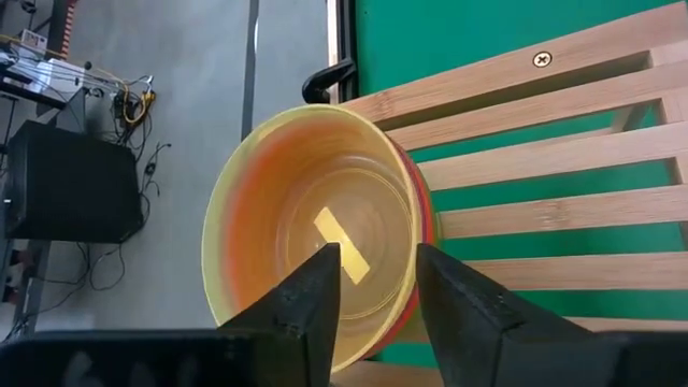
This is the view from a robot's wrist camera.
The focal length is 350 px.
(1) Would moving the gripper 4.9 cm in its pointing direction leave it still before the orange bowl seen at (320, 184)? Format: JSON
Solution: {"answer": true}
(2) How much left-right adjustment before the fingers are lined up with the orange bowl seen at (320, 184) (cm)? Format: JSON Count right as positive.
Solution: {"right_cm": -2.4}
